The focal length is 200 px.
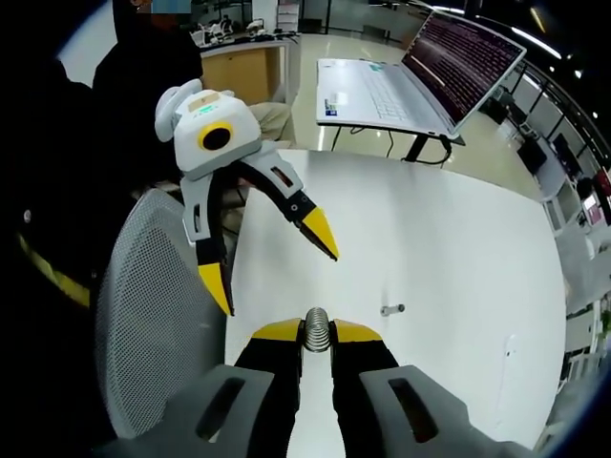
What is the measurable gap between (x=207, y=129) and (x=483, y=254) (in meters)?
0.528

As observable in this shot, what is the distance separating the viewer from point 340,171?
406 millimetres

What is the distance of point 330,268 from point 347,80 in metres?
0.389

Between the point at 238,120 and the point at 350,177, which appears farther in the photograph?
the point at 350,177

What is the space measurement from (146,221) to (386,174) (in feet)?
1.445

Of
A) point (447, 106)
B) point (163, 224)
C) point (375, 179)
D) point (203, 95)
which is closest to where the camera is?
point (203, 95)

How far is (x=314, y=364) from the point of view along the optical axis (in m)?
0.249

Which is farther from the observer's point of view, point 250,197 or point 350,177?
point 350,177

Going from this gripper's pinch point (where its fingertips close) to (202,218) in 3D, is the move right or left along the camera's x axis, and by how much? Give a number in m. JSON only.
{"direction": "left", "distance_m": 0.101}

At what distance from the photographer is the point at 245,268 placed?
307mm

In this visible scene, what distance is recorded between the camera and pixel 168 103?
10.7 centimetres

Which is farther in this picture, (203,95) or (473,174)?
(473,174)

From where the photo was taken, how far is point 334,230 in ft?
1.131

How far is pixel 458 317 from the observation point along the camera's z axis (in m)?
0.281

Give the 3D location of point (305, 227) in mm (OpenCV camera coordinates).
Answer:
(-7, -5, 176)

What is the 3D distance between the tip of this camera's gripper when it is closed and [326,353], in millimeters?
175

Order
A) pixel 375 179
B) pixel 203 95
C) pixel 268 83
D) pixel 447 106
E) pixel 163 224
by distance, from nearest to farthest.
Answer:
1. pixel 203 95
2. pixel 163 224
3. pixel 447 106
4. pixel 375 179
5. pixel 268 83

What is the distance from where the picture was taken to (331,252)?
177 mm

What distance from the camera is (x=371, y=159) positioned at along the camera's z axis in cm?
42.8

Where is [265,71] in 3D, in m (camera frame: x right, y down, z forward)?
(-0.428, -1.437, 1.331)

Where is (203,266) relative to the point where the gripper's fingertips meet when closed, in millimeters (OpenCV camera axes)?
(-98, -33, 27)

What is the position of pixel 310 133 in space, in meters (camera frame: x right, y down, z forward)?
(-0.030, -0.915, 1.696)

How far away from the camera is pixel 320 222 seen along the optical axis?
0.177 m

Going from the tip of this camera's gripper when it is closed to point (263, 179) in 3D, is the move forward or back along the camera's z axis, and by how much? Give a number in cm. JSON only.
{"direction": "forward", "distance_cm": 5.4}

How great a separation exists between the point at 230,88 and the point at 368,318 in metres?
2.128

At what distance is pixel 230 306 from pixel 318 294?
0.166 m

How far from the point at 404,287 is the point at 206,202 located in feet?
1.015
